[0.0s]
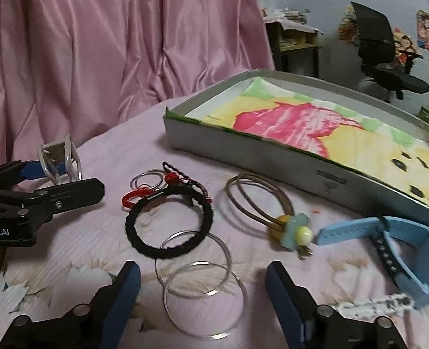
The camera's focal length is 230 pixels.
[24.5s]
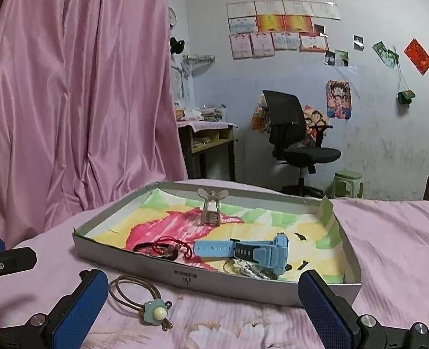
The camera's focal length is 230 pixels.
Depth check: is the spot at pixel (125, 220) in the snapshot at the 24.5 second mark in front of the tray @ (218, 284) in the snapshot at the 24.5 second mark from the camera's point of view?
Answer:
No
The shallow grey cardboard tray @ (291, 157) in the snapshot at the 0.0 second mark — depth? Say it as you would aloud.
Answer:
Sixteen centimetres
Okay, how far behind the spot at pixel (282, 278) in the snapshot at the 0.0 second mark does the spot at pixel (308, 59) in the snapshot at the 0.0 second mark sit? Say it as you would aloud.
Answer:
One hundred sixty-four centimetres
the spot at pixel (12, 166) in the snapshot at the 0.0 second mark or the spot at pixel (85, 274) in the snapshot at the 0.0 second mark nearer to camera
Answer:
The spot at pixel (85, 274) in the snapshot at the 0.0 second mark
